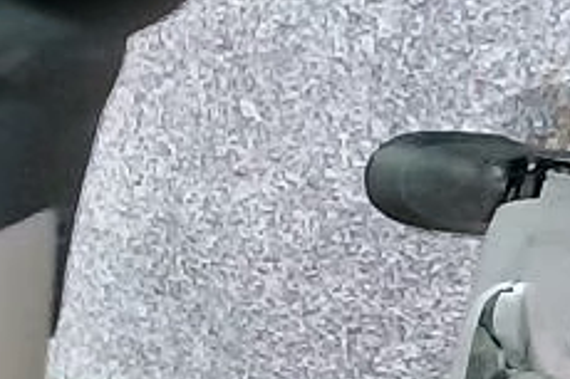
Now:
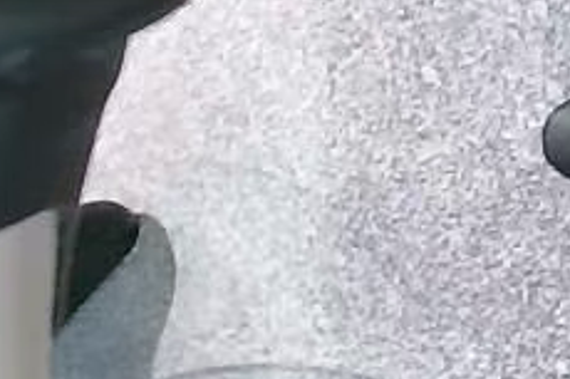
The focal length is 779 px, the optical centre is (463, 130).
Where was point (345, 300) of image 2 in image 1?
[145, 354]
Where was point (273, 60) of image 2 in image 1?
hidden
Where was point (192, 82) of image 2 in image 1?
out of view
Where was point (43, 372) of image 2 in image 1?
on the gripper
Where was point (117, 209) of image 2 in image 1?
out of view
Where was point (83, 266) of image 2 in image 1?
out of view
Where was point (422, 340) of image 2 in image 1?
out of view
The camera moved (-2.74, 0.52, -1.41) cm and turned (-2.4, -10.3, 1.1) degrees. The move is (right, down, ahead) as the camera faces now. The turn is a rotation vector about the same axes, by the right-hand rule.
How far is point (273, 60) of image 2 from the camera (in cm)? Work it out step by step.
Same point in image 1: hidden, so can't triangulate
Estimated depth ≈ 63.4 cm
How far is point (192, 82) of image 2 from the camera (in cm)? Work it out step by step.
Same point in image 1: out of view, so can't triangulate
Estimated depth ≈ 65.7 cm
